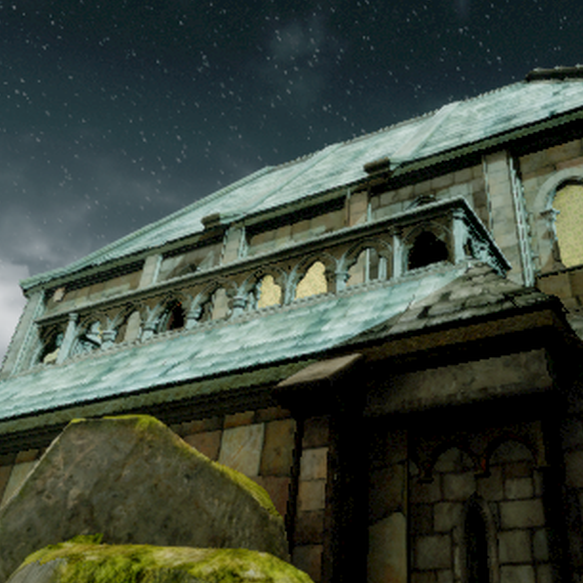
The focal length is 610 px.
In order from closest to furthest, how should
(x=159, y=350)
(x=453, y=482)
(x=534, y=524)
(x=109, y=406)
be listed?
(x=534, y=524) → (x=453, y=482) → (x=109, y=406) → (x=159, y=350)

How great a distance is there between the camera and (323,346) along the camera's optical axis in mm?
7434

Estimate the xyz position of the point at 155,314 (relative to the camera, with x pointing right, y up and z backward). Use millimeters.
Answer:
(-2304, -321, -11723)

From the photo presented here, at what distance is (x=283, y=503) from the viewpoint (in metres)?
7.29

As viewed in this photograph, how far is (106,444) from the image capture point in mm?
5863

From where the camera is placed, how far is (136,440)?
587cm

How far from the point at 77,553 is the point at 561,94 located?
1331cm

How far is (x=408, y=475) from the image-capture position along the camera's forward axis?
21.5 ft

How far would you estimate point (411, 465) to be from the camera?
6.60m

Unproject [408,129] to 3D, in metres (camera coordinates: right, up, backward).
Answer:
(3.62, 5.05, -18.15)

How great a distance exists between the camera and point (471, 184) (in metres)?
11.5

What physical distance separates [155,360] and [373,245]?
378cm

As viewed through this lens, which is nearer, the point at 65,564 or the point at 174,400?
the point at 65,564

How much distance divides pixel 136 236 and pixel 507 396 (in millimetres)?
16098

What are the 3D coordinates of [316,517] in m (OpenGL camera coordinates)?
(0.30, -2.10, -6.23)

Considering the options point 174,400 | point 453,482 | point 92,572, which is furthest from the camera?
point 174,400

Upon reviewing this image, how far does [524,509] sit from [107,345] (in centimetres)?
842

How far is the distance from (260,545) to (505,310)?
3.30 m

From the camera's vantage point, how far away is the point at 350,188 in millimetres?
13341

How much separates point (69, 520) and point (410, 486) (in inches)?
122

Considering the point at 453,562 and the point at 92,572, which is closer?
the point at 92,572

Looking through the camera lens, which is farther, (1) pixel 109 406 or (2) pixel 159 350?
(2) pixel 159 350

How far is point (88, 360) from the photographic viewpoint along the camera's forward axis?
11768 mm
